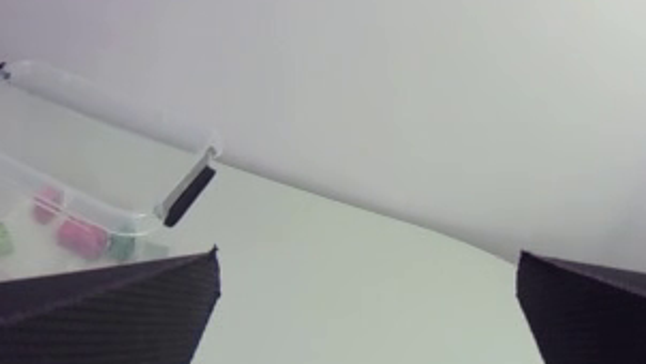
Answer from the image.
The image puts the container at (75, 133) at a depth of 0.516 meters.
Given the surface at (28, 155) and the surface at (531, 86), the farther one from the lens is the surface at (531, 86).
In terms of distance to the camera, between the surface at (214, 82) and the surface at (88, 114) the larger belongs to the surface at (214, 82).
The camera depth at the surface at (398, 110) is 0.720 meters.
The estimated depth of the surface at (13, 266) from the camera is 0.442 meters.
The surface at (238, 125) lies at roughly 0.768 meters from the camera.
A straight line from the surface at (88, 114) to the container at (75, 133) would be 0.032 meters long.
